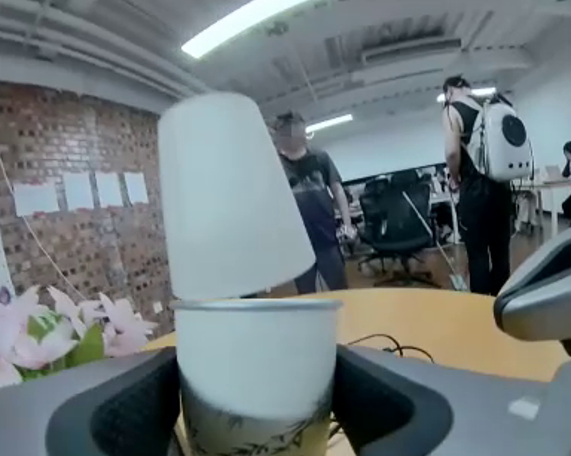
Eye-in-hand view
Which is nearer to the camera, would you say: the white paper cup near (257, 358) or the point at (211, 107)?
white paper cup near (257, 358)
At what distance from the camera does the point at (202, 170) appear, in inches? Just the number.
6.5
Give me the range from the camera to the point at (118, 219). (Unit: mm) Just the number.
1537
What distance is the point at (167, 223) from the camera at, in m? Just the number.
0.182
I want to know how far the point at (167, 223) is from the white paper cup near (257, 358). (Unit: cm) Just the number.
15.7
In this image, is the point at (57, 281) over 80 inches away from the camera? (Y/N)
N
